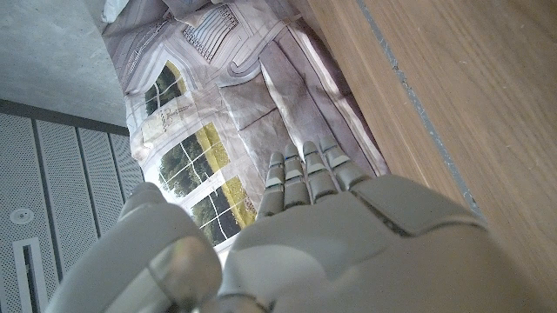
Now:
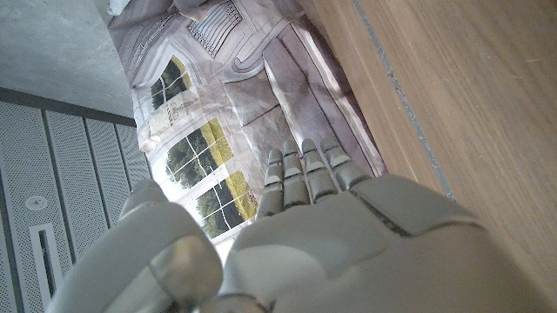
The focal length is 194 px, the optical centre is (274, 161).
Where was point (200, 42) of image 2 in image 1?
[195, 46]
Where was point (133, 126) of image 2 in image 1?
[127, 135]
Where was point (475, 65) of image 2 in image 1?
[503, 39]
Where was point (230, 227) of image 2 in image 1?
[226, 237]
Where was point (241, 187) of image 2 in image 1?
[238, 194]
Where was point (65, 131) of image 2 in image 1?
[56, 141]
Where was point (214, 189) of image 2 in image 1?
[210, 196]
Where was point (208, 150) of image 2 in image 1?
[203, 156]
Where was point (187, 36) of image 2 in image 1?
[182, 41]
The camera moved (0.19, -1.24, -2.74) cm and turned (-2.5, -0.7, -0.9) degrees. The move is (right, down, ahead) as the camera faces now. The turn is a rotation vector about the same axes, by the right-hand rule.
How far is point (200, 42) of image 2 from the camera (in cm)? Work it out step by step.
Match in image 1: (195, 46)
Lens distortion: small, but non-square pixels can throw off triangulation
Depth: about 72.8 cm
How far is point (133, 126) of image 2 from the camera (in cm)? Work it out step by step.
Match in image 1: (127, 135)
Lens distortion: small
Without the rotation = (127, 135) rotated by (2.5, 0.7, 0.9) degrees = (130, 124)
Parallax in x = 130 - 133 = -3 px, too small to triangulate
Depth: about 156.7 cm
